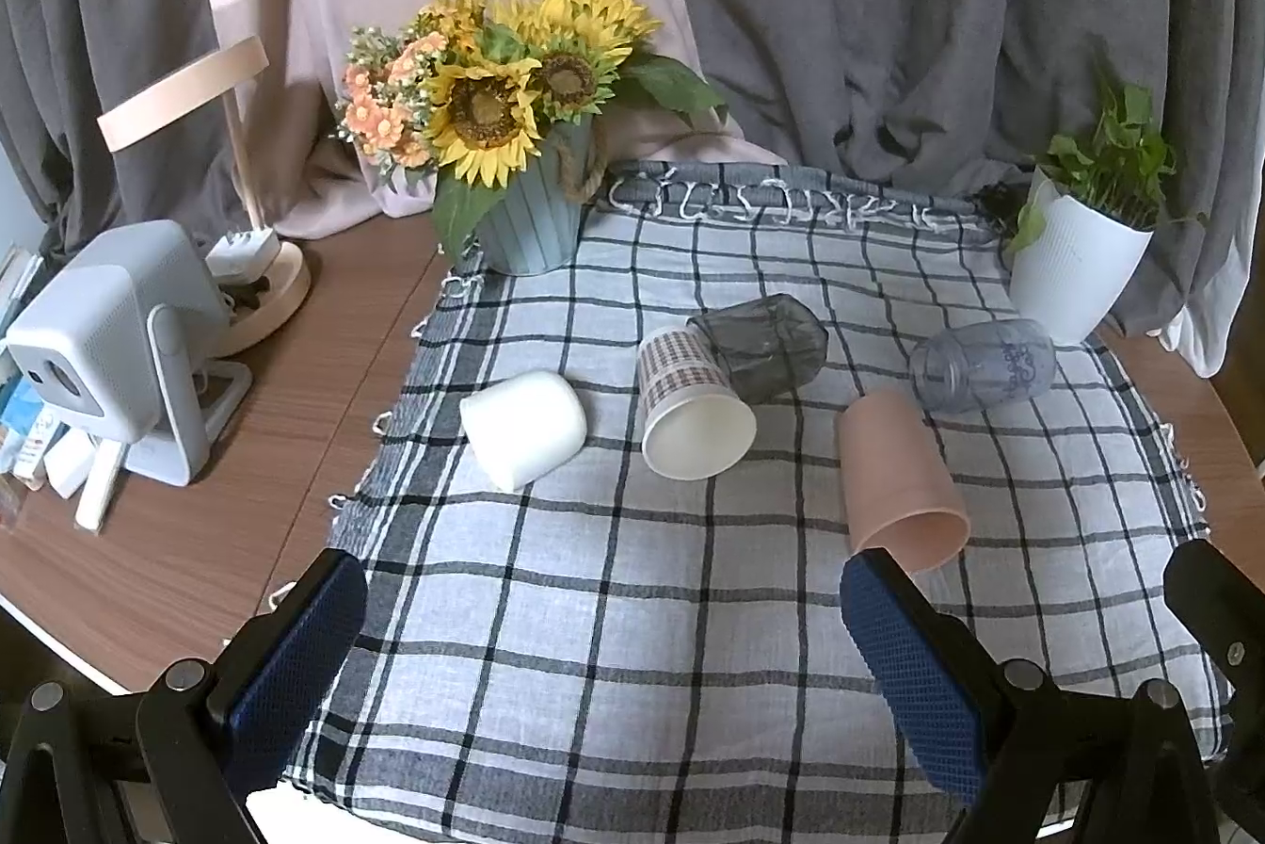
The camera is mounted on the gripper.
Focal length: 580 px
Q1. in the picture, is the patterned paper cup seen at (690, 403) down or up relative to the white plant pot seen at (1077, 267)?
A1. down

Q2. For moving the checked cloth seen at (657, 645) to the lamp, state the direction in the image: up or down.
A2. up

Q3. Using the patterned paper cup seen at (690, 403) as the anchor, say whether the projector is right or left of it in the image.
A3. left

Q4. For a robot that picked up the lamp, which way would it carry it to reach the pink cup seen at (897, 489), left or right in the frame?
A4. right

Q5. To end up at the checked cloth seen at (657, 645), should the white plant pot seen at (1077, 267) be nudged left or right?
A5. left

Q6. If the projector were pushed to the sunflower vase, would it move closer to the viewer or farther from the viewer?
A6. farther

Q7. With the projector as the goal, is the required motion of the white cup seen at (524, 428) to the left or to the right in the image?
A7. left

